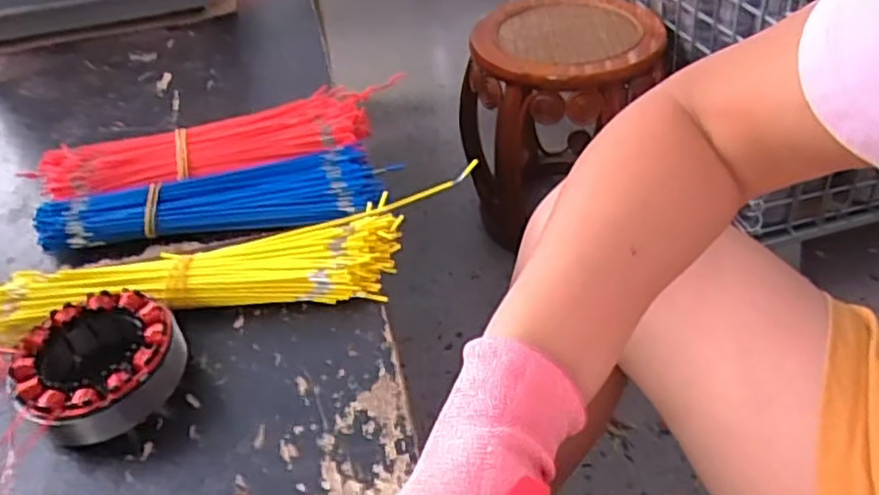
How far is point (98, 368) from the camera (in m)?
0.38
